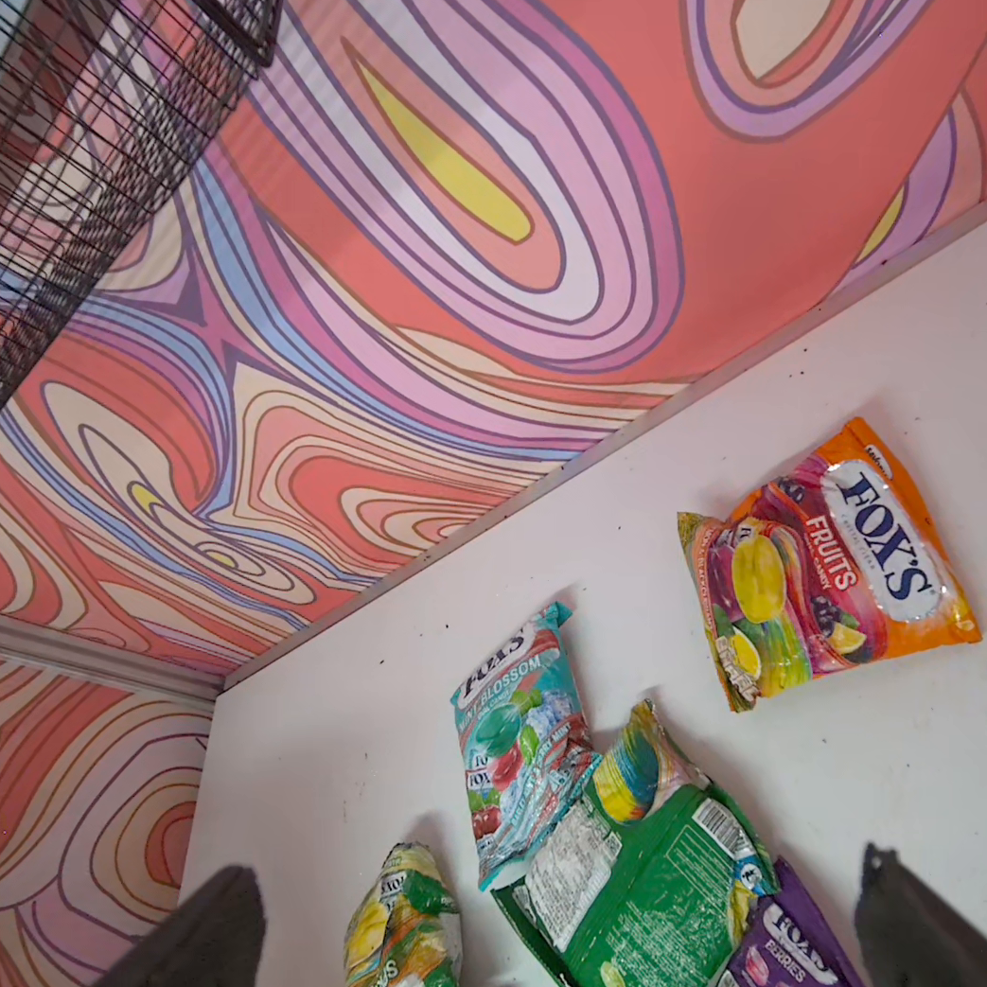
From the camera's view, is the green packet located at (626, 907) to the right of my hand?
Yes.
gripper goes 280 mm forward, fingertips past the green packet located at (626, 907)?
Yes.
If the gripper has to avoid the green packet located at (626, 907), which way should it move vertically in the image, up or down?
Up.
